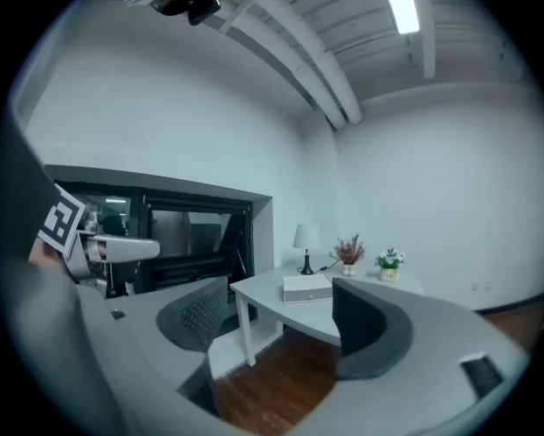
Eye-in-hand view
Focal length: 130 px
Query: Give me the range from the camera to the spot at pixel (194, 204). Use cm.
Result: 88.0 cm
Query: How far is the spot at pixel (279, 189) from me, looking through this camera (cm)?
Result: 115.0 cm
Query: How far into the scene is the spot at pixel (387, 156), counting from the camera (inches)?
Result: 39.3 in
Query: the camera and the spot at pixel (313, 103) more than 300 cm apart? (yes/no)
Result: no
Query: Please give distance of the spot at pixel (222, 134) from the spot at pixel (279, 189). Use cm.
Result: 63.7 cm
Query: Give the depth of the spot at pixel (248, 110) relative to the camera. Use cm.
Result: 94.1 cm
